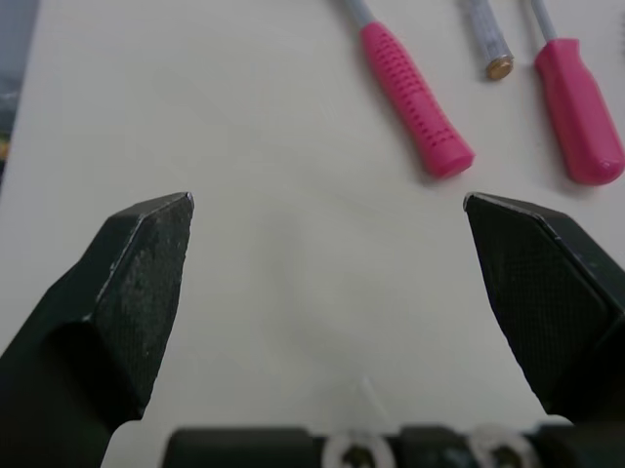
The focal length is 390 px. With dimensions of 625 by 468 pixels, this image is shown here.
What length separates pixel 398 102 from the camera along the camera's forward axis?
19.2cm

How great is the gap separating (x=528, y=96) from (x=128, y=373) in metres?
0.230

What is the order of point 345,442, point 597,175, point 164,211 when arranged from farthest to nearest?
point 597,175 → point 164,211 → point 345,442

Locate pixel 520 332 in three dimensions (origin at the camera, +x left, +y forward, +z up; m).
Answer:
(-0.039, 0.072, -0.019)

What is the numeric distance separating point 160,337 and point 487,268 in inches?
2.79

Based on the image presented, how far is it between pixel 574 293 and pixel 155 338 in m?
0.072

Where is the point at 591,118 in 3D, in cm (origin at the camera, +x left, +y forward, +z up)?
(-13.1, 17.8, 5.5)

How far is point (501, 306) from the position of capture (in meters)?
0.079

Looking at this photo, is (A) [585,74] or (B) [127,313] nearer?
(B) [127,313]

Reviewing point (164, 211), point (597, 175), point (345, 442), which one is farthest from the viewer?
point (597, 175)

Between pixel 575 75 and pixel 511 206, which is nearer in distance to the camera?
pixel 511 206

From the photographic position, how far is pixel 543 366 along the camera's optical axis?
0.215ft

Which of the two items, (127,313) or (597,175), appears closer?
(127,313)

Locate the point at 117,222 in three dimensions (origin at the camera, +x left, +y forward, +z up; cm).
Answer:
(3.5, 6.8, 0.2)

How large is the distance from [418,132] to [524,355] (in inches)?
5.22

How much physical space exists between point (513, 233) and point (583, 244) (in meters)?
0.014

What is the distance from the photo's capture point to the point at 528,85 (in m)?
0.210

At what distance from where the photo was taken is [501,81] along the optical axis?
0.695ft

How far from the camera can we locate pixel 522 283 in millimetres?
71

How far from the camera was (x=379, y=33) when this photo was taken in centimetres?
20.2

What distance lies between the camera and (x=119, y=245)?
0.062m

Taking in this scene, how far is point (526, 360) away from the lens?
70mm

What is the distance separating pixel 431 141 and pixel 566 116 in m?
0.071
